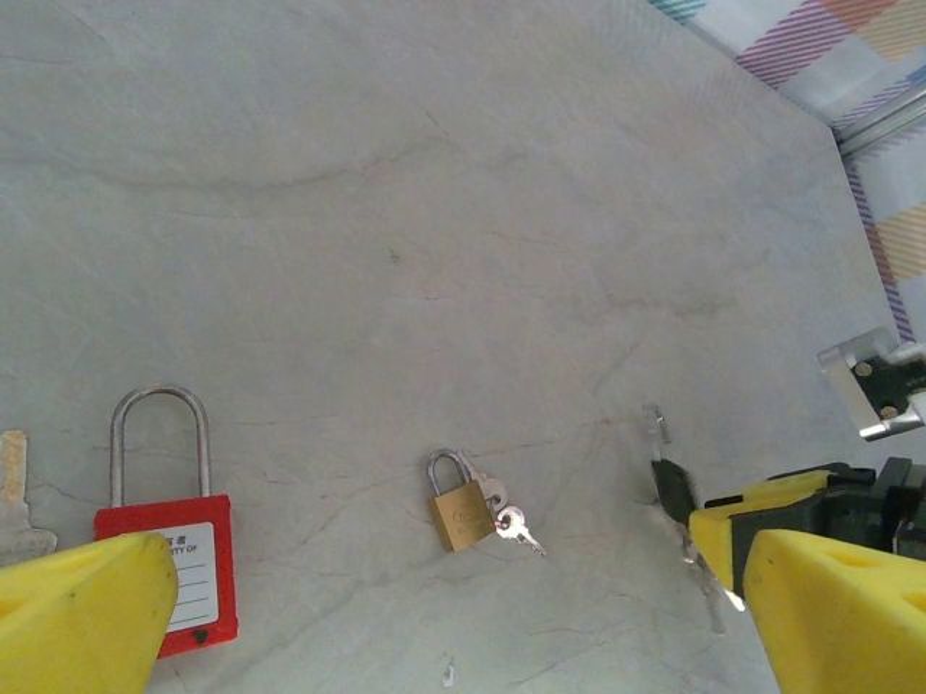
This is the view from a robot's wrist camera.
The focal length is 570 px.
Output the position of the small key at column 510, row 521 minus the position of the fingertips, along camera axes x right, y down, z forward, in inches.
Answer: (1.0, 1.8, 6.9)
